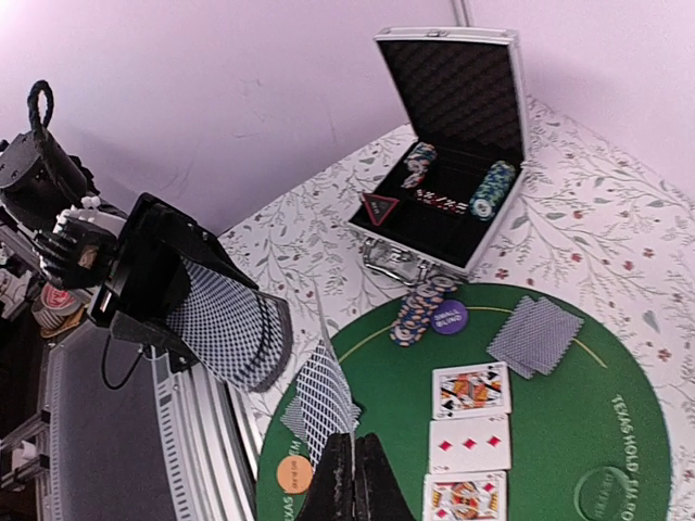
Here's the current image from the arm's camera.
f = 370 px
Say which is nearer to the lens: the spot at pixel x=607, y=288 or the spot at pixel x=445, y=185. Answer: spot at pixel x=607, y=288
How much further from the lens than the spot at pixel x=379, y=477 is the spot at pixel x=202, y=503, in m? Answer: 0.328
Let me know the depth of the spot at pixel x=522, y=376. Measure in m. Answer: 0.363
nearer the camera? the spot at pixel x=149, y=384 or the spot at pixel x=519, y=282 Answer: spot at pixel x=519, y=282
